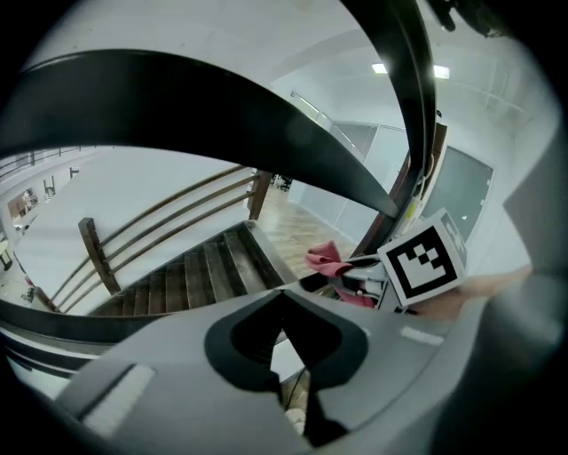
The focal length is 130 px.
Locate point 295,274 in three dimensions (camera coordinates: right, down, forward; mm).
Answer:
(115, 370, 1006)

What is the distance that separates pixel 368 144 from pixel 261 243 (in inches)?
95.37

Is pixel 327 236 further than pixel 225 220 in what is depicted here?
Yes

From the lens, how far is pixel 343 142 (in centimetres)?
222.8

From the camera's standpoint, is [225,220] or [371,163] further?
[371,163]

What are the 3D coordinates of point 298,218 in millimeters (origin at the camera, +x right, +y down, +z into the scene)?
(288, -145, 2197)

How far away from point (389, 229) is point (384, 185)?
2.062 meters

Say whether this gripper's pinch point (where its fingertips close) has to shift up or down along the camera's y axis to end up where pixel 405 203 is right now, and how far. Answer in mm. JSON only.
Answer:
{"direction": "up", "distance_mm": 121}

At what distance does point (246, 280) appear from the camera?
964 millimetres

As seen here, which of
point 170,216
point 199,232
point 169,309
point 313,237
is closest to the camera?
point 169,309

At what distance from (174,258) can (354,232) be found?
2.640 metres

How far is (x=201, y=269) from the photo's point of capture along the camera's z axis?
114.9 cm

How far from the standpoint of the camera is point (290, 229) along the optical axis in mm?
1682

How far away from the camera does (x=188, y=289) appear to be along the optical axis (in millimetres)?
926

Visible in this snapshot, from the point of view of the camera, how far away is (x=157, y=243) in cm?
105.5

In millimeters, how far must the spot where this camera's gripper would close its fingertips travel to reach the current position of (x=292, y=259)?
1072

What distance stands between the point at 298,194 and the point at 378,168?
5.421 ft

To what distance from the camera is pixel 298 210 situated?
2616 mm

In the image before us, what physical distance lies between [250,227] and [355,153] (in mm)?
2273

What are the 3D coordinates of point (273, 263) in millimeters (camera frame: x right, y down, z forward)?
(-59, 287, 1022)

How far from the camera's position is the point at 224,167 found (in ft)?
3.684

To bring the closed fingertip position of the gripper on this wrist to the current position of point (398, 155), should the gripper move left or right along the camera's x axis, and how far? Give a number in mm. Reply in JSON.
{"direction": "right", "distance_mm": 1780}

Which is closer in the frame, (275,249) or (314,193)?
(275,249)

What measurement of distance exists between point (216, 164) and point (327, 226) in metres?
2.089

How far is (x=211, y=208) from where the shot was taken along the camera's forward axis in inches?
49.17

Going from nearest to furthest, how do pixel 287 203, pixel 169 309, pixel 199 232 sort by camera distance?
pixel 169 309 < pixel 199 232 < pixel 287 203

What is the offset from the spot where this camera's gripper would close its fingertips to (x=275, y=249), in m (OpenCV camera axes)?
(-0.060, 0.149, 1.082)
